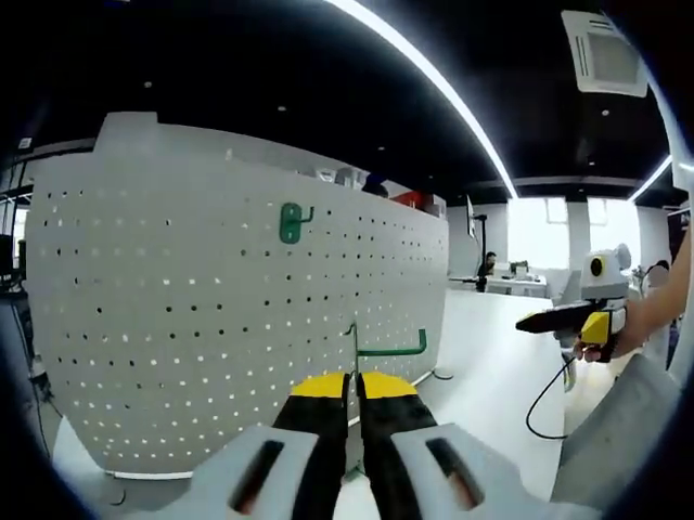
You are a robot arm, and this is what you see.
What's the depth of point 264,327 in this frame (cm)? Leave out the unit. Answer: 22.4
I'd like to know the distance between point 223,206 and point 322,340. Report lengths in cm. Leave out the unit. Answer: 19.4
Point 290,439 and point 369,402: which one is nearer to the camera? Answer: point 290,439
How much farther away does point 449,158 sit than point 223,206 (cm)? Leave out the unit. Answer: 330.9
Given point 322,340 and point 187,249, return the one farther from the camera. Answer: point 322,340
